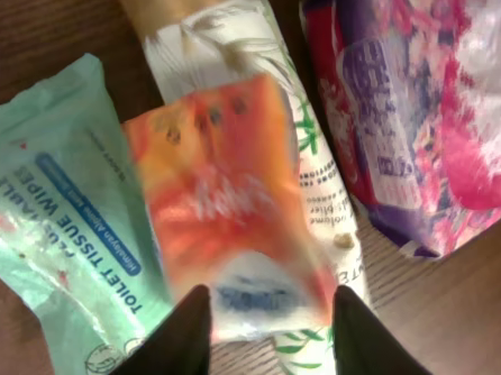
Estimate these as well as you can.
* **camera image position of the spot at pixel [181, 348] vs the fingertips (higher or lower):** Lower
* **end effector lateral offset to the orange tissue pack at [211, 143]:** Left: 15 mm
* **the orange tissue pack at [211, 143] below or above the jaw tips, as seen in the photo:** Above
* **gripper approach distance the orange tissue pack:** 23 mm
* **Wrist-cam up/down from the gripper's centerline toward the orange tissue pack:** Up
